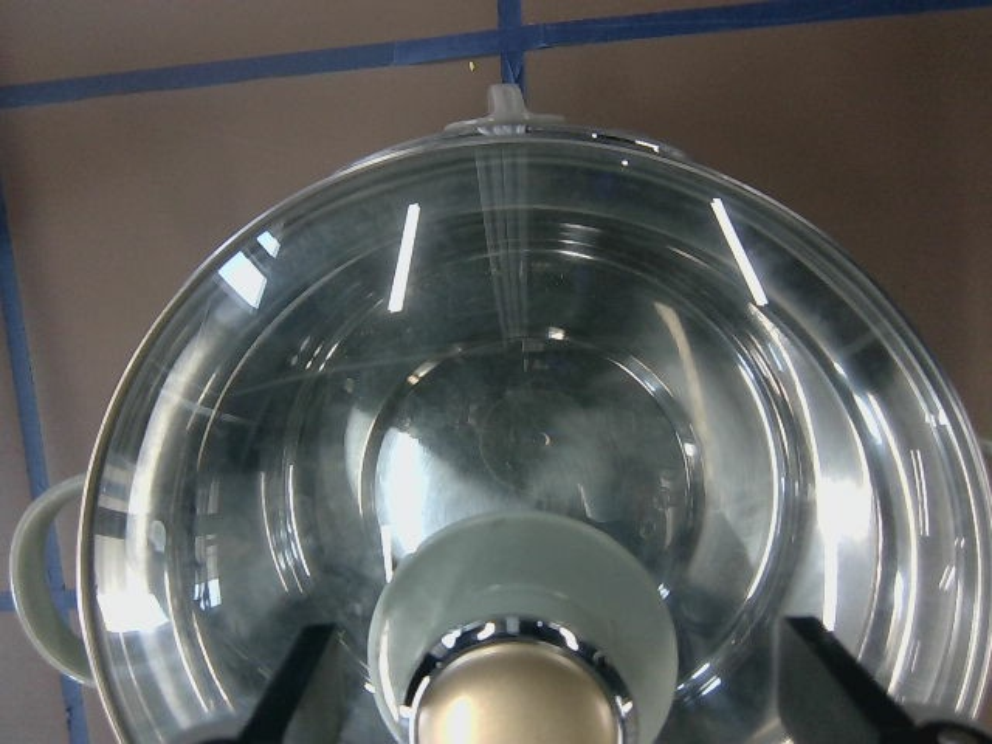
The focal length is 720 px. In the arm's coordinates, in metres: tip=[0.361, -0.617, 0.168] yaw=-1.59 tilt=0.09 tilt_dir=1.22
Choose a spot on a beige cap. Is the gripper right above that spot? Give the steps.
Beige cap: at (518, 701)
Going straight down, the gripper lands at: (553, 636)
Gap right in the picture ≈ -0.006 m
Gap up in the picture ≈ 0.001 m
Picture right, in the arm's axes = (cos(yaw), sin(yaw)) = (cos(-1.59), sin(-1.59)) = (-0.019, -1.000)
Picture up, in the arm's axes = (-sin(yaw), cos(yaw)) = (1.000, -0.019)
Move = gap right · picture right + gap up · picture up = -0.006 · (-0.019, -1.000) + 0.001 · (1.000, -0.019) = (0.001, 0.006) m
Goal = tip + move = (0.361, -0.617) + (0.001, 0.006) = (0.362, -0.611) m
Length of the move = √(0.001² + 0.006²) = 0.006 m
Lined up (within 0.02 m)? 0.006 < 0.02, so yes
